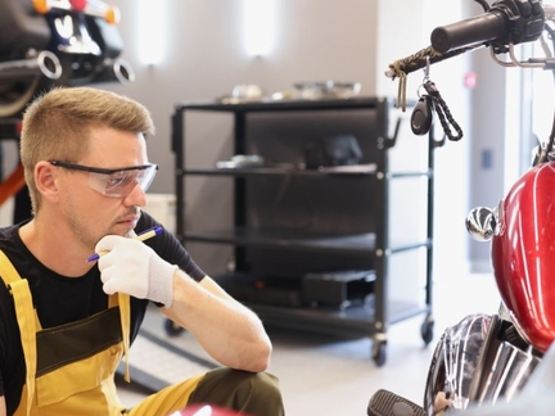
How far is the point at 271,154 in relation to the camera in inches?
181

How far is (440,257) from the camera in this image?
596 cm

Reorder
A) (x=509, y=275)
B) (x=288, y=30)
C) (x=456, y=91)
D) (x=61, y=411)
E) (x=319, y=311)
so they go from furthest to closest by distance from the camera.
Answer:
(x=456, y=91) → (x=288, y=30) → (x=319, y=311) → (x=61, y=411) → (x=509, y=275)

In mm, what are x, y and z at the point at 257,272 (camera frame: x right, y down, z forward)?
(-113, 367, 4668)

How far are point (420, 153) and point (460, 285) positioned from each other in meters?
1.66

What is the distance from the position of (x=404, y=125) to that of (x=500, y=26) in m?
3.12

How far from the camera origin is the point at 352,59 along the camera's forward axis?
4.33 metres

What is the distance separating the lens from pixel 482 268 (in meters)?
6.45

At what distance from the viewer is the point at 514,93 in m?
6.34

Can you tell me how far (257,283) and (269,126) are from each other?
3.20 feet

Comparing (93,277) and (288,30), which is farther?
(288,30)

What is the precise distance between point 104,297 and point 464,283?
15.0 feet

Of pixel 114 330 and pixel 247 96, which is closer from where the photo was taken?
pixel 114 330

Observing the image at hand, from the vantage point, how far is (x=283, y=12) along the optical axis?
4.56 metres

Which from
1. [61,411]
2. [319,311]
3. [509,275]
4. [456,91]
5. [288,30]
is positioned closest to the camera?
[509,275]

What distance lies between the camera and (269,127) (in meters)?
4.62

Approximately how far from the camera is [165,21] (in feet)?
16.5

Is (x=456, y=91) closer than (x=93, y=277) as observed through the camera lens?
No

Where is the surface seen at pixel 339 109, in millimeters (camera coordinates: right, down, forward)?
(320, -507, 4280)

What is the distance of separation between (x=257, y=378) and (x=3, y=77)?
2.47 metres

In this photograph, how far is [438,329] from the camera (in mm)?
4171

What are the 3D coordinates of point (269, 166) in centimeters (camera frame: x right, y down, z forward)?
(-4, -21, 414)

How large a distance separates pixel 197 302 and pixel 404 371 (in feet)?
6.55
